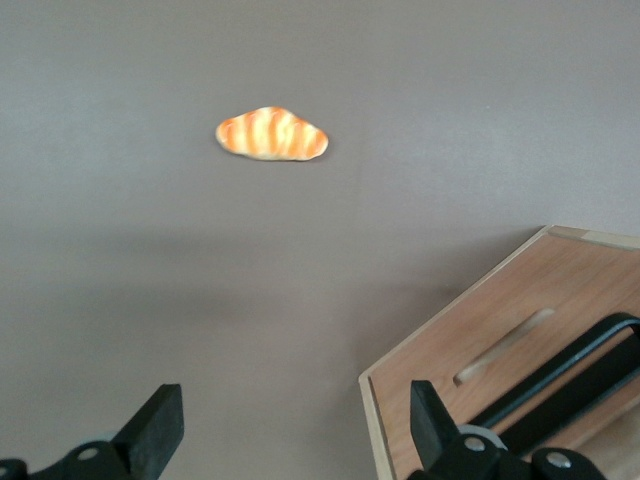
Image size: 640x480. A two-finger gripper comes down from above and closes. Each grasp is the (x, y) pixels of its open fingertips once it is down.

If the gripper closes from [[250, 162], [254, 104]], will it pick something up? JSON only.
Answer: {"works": true}

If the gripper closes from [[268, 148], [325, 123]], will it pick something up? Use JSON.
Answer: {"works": false, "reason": "finger_hits_object"}

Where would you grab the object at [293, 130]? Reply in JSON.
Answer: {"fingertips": [[274, 99], [274, 169]]}

